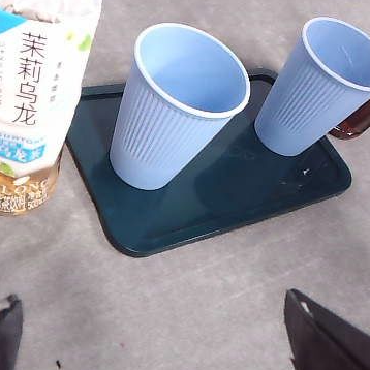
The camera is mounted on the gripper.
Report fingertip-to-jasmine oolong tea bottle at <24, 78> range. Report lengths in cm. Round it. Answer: approximately 15 cm
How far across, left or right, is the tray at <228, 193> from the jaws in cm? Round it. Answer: right by 6 cm
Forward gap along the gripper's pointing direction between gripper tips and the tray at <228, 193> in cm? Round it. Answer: approximately 27 cm
